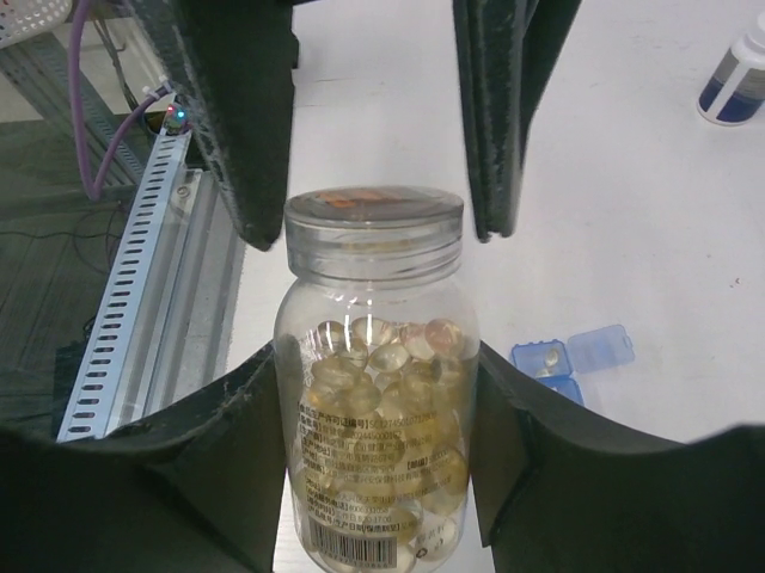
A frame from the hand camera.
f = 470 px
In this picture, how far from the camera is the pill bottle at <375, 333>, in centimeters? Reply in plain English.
The pill bottle at <375, 333> lies at roughly 9.3 centimeters from the camera.
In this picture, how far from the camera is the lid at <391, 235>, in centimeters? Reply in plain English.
The lid at <391, 235> lies at roughly 8.7 centimeters from the camera.
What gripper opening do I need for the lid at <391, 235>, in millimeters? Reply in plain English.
A grasp on the lid at <391, 235> requires a jaw opening of about 36 millimeters.
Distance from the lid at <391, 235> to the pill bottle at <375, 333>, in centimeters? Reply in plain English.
The direct distance between the pill bottle at <375, 333> and the lid at <391, 235> works out to 2.0 centimeters.
